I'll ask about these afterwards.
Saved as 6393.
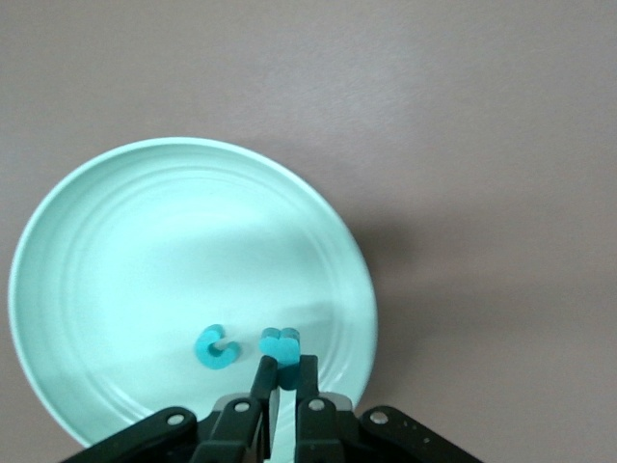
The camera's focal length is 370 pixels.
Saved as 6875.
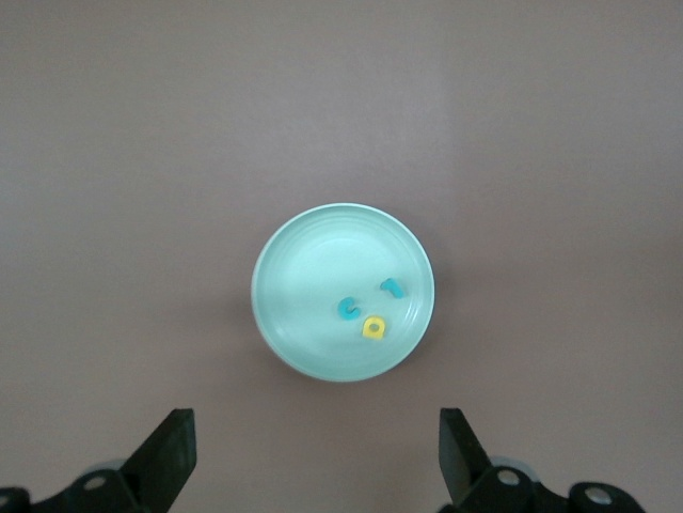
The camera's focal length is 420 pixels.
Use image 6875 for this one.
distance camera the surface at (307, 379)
49.3 centimeters
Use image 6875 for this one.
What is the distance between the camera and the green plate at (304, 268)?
47.0 centimeters
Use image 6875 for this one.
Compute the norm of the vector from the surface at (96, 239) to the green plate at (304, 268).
23.9 centimeters
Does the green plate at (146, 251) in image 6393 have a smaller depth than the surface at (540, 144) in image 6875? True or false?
true
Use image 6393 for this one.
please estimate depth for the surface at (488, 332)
21.9 centimeters
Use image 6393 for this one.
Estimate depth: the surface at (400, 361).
22.4 centimeters
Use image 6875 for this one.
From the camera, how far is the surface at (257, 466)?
50.8 centimeters
